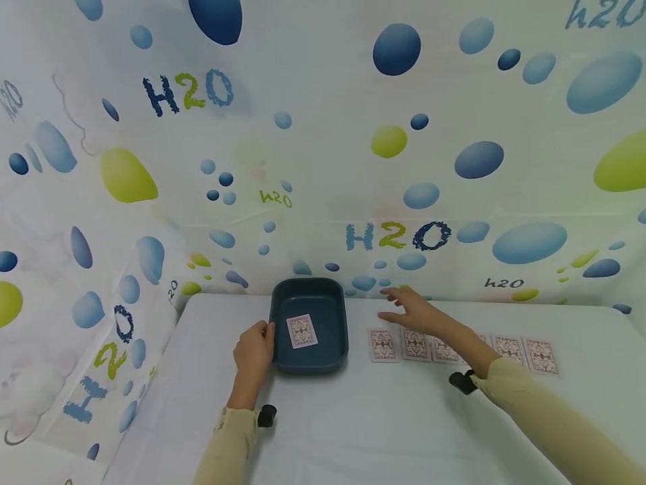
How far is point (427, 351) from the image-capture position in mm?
701

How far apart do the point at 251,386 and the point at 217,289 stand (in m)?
0.378

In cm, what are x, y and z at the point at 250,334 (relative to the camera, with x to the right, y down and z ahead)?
(-14.1, 19.7, 61.3)

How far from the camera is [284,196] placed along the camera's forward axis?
62.5 centimetres

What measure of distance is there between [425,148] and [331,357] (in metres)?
0.481

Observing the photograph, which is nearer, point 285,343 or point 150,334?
point 150,334

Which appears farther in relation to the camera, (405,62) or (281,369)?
(281,369)

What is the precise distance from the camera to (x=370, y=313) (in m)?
0.771

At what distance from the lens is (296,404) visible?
60.8 centimetres

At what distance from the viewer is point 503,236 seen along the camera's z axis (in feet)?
2.157

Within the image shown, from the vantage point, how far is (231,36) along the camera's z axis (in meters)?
0.415

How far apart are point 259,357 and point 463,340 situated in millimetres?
333

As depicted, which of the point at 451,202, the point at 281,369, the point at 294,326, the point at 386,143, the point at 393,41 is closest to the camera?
the point at 393,41

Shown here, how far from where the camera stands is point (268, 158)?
571 mm

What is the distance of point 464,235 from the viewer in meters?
0.655

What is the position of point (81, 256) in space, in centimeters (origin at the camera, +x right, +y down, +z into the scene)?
(-34.0, 2.2, 42.2)

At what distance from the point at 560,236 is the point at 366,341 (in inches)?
17.19

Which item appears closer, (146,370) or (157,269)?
(146,370)

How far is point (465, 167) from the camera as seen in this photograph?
0.541m

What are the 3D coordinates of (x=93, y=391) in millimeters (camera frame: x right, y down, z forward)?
(-339, 245, 444)

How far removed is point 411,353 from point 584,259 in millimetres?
428

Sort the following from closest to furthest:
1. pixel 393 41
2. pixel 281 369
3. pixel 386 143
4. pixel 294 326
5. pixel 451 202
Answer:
pixel 393 41
pixel 386 143
pixel 451 202
pixel 281 369
pixel 294 326

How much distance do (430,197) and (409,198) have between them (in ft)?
0.112
